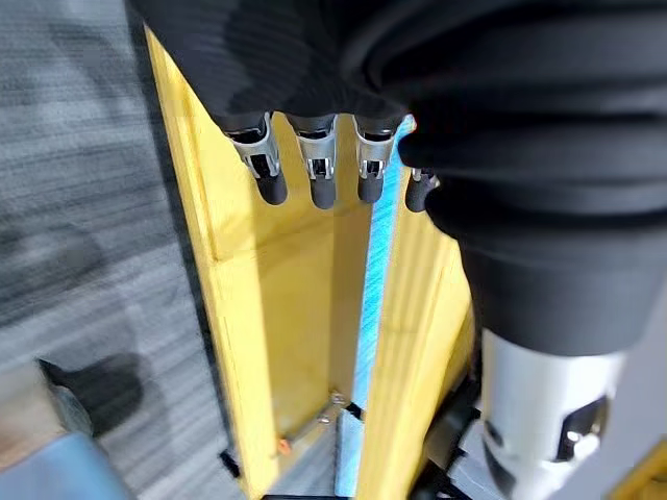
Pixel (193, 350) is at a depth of 34.9 in.
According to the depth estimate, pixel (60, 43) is 20.0 in from the camera.
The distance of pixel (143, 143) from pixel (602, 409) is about 30.2 in.
